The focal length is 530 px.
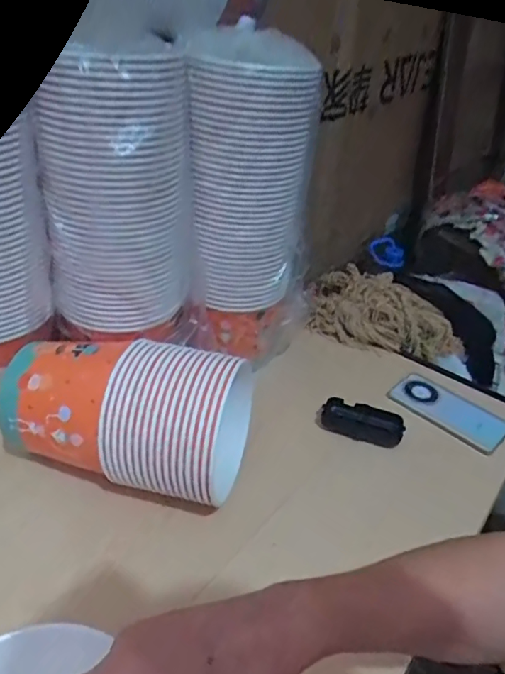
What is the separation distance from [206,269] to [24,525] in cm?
36.0

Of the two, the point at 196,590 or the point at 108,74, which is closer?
the point at 108,74

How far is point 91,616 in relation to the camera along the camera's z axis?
513 millimetres

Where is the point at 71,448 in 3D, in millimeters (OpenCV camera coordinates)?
(-193, 119, 564)

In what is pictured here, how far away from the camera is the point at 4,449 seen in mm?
638

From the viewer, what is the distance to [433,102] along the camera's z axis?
1.38 metres

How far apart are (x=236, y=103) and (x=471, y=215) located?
1.24m

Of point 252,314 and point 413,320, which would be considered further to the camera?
point 413,320

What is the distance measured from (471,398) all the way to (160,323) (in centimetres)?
49.6

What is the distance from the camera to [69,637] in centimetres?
36.0

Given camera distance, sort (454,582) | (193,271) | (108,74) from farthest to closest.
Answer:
(193,271) > (108,74) > (454,582)

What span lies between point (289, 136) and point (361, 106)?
0.88 metres

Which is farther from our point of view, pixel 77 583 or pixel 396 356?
pixel 396 356

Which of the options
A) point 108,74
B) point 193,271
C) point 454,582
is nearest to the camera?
point 454,582

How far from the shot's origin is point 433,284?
1.33 metres

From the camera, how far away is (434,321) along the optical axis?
3.097 feet

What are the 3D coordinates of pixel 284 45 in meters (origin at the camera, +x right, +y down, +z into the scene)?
(0.038, -0.340, 0.614)

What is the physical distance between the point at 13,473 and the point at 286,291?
16.46 inches

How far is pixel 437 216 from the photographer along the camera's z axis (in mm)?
1559

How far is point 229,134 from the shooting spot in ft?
1.94

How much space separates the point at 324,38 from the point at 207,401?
0.92 metres

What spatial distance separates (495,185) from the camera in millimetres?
1754

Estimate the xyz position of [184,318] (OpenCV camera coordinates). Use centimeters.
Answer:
(-9.0, -2.5, 69.0)
